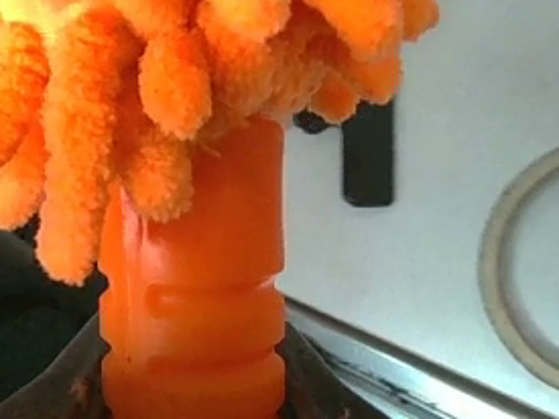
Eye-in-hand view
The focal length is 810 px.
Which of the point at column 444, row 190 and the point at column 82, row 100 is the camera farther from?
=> point at column 444, row 190
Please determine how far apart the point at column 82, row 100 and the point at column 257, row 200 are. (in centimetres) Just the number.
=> 2.9
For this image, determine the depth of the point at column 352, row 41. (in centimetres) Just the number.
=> 9.1
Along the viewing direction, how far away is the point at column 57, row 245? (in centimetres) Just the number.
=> 8.3
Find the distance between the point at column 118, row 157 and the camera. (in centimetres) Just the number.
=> 8.7
